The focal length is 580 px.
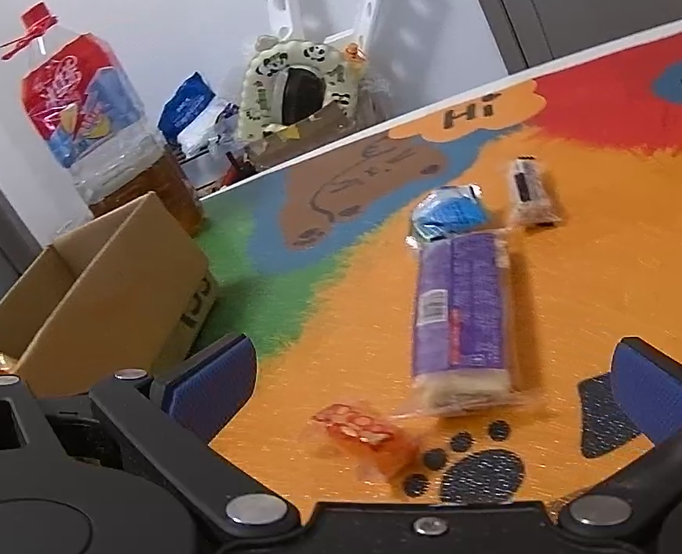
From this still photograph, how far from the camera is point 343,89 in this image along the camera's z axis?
1.729 m

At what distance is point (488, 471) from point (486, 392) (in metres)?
0.035

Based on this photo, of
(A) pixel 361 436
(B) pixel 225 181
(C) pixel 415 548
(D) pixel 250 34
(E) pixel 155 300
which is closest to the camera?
(C) pixel 415 548

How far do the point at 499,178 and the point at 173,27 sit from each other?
1989 millimetres

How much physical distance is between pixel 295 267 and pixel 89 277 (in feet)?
0.531

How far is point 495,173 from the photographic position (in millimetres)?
412

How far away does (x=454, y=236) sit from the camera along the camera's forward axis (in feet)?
1.072

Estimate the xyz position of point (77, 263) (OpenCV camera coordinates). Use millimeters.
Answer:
(-242, -6, 499)

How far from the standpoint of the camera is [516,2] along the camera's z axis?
171.2cm

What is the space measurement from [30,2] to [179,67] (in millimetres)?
801

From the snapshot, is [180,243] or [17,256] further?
[17,256]

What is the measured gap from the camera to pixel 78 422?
90mm

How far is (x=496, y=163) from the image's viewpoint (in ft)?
1.377

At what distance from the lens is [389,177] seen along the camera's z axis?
19.41 inches

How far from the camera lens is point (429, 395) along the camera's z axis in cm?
25.3

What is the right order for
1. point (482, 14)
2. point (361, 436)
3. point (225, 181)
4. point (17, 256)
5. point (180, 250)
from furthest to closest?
1. point (17, 256)
2. point (225, 181)
3. point (482, 14)
4. point (180, 250)
5. point (361, 436)

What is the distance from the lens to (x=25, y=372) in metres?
0.292

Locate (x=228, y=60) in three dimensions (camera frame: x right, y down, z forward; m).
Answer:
(-0.440, -0.794, 2.075)

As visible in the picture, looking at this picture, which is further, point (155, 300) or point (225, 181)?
point (225, 181)

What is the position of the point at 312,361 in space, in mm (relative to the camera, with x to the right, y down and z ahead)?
(-18, 51, 352)

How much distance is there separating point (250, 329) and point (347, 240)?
9.9 centimetres

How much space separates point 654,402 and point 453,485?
0.148 meters

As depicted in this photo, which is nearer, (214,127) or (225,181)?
(214,127)
